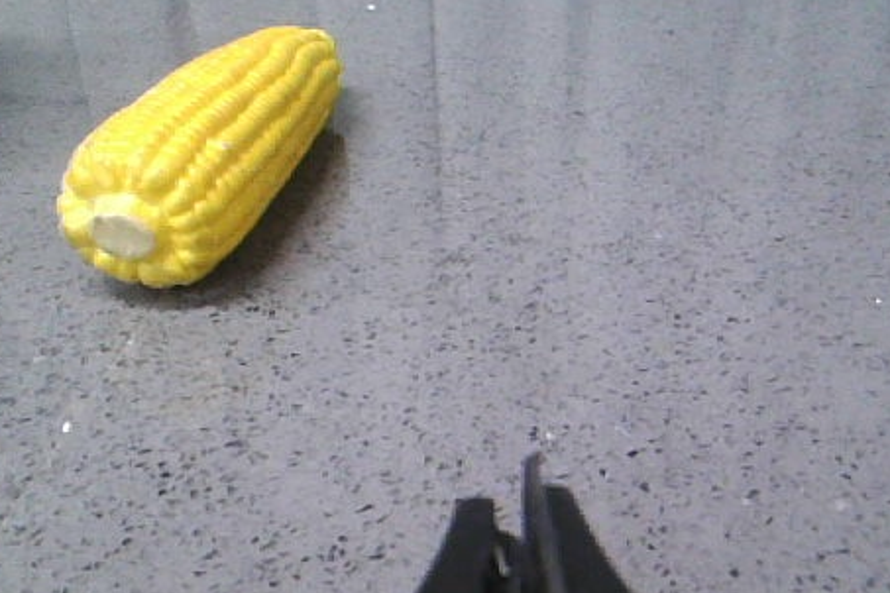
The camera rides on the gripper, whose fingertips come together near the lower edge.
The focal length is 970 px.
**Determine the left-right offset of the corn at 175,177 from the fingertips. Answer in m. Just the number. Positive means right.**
-0.093

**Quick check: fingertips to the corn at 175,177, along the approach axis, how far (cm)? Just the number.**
16.4

